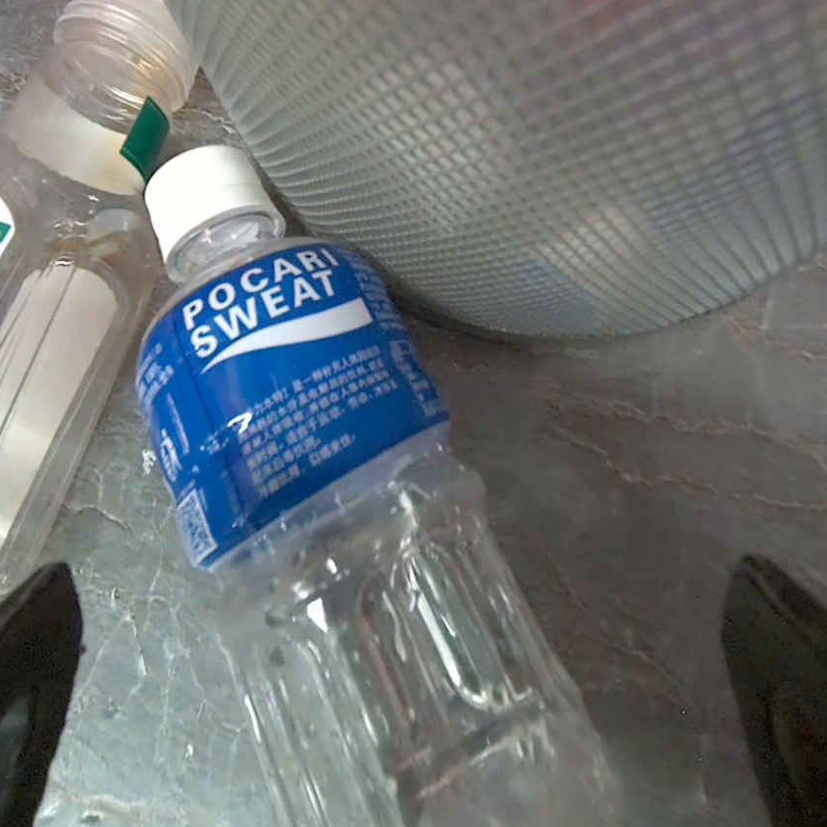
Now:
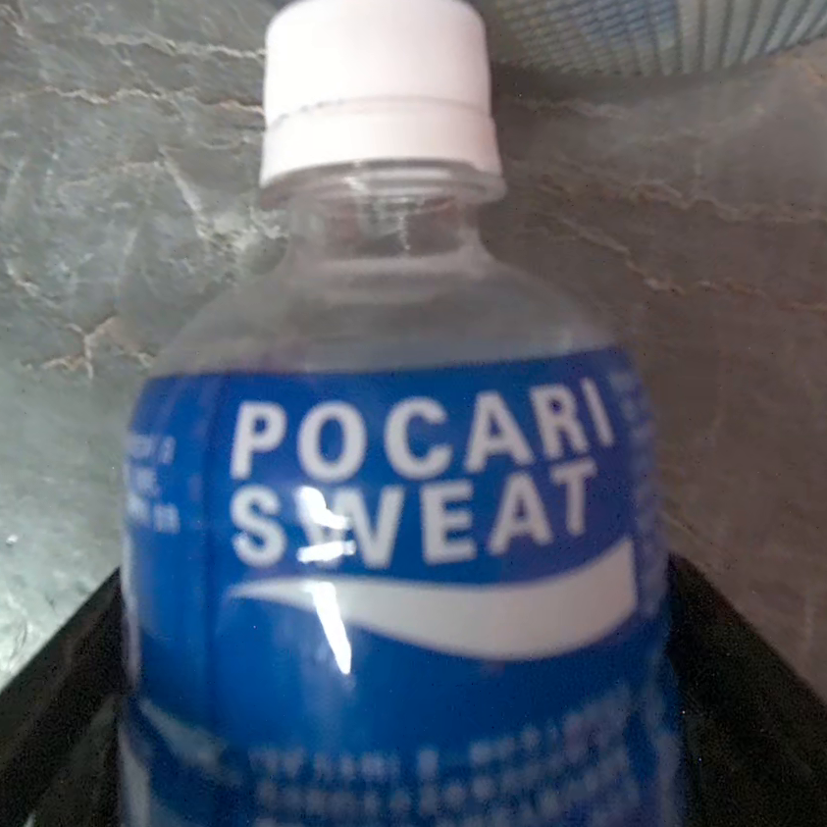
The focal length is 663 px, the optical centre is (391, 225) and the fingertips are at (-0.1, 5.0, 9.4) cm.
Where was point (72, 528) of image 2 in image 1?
[231, 633]
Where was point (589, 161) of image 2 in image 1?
[576, 389]
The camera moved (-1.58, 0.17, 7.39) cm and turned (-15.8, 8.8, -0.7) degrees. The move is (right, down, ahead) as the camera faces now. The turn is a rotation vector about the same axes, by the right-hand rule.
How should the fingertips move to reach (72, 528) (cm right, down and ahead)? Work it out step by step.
In image 1: (231, 633)
Lens distortion: small, but non-square pixels can throw off triangulation
Depth by eye ≈ 11.0 cm
Right of the camera ≈ -5.3 cm
Down from the camera ≈ 4.7 cm
From the fingertips = (right, down, depth) - fingertips = (-5.3, 4.7, 11.0) - (-0.1, 5.0, 9.4) = (-5.2, -0.3, 1.6) cm
Between the fingers? no
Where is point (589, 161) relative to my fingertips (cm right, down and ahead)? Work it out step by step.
In image 1: (576, 389)
Lens distortion: small
Without the rotation = (576, 389) rotated by (15.8, -8.8, 0.7) degrees = (465, 202)
Disparity in x = 465 - 589 = -124 px
Pixels from centre = 465 - 391 = 74 px
Depth = (focal length · move right - pixels from centre · move ahead) / disparity = (663 · (-1.58) - 74 · 7.39) / (-124) = (-1047.54 - 546.86) / (-124) = -1594.4 / (-124) = 12.9 cm
Right of the camera = (x - centre x) · depth / focal length = (589 - 391) · 12.9 / 663 = 3.9 cm
Down from the camera = (y - centre y) · depth / focal length = (161 - 225) · 12.9 / 663 = -1.2 cm
From the fingertips = (right, down, depth) - fingertips = (3.9, -1.2, 12.9) - (-0.1, 5.0, 9.4) = (4.0, -6.2, 3.5) cm
Between the fingers? no
